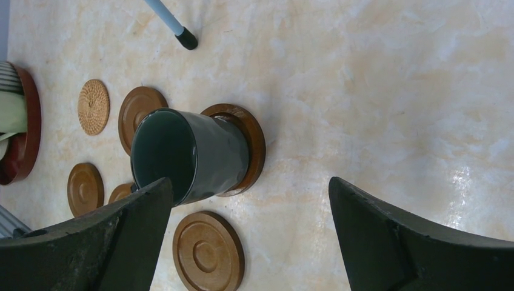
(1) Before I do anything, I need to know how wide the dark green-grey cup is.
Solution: 81 mm
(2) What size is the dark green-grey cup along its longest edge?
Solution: 116 mm
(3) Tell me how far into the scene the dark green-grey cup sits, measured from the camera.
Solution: 219 mm
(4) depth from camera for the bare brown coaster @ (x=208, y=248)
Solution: 326 mm
